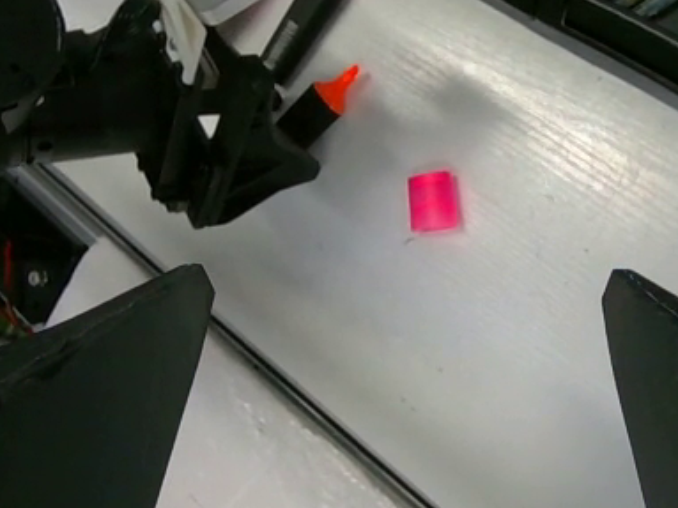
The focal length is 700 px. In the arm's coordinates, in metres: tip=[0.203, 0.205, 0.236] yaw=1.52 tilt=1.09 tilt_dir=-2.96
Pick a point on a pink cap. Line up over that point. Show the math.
Pink cap: pixel (436, 202)
Going straight down, the gripper lands at: (601, 303)
Error right in the image ≈ -0.084 m
Error up in the image ≈ 0.054 m
Image right, in the arm's axes = (cos(yaw), sin(yaw)) = (cos(1.52), sin(1.52)) = (0.051, 0.999)
Image up, in the arm's axes = (-sin(yaw), cos(yaw)) = (-0.999, 0.051)
Move = error right · image right + error up · image up = -0.084 · (0.051, 0.999) + 0.054 · (-0.999, 0.051) = (-0.058, -0.081) m
Goal = tip + move = (0.203, 0.205) + (-0.058, -0.081) = (0.145, 0.124) m
Distance to move = √((-0.058)² + (-0.081)²) = 0.100 m
Lined up before the move (within 0.02 m)? 0.100 ≥ 0.02, so no
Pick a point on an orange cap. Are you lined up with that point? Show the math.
Orange cap: pixel (333, 91)
Going straight down, the gripper lands at: (601, 303)
Error right in the image ≈ -0.152 m
Error up in the image ≈ 0.126 m
Image right, in the arm's axes = (cos(yaw), sin(yaw)) = (cos(1.52), sin(1.52)) = (0.051, 0.999)
Image up, in the arm's axes = (-sin(yaw), cos(yaw)) = (-0.999, 0.051)
Move = error right · image right + error up · image up = -0.152 · (0.051, 0.999) + 0.126 · (-0.999, 0.051) = (-0.134, -0.145) m
Goal = tip + move = (0.203, 0.205) + (-0.134, -0.145) = (0.069, 0.060) m
Distance to move = √((-0.134)² + (-0.145)²) = 0.197 m
Lined up (within 0.02 m)? 0.197 ≥ 0.02, so no
